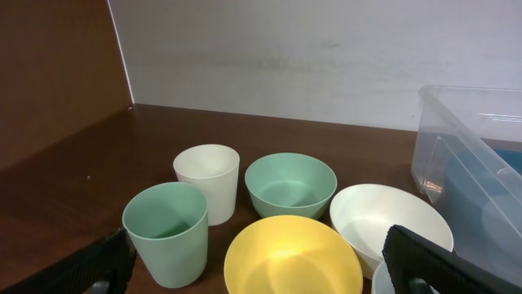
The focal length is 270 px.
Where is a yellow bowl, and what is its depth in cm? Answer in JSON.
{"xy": [289, 257], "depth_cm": 28.7}
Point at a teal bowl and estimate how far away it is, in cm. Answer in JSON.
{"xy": [290, 180], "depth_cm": 40.9}
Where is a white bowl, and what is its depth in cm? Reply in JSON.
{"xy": [370, 207], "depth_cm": 34.1}
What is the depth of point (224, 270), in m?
0.228
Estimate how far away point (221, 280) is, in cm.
27.2
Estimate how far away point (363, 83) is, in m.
0.559
